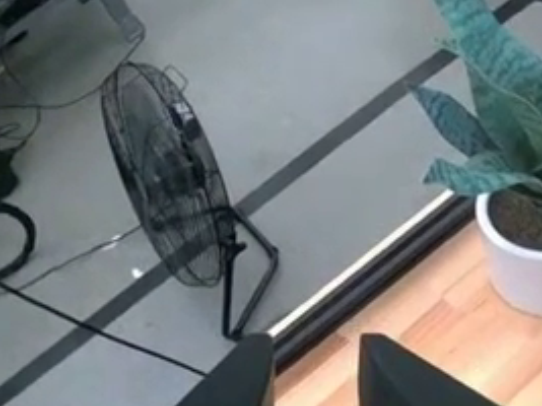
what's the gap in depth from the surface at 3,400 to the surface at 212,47 77 cm.
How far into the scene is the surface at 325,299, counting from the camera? 52 cm.
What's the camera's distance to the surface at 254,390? 8 cm.
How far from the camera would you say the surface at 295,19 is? 242 cm.
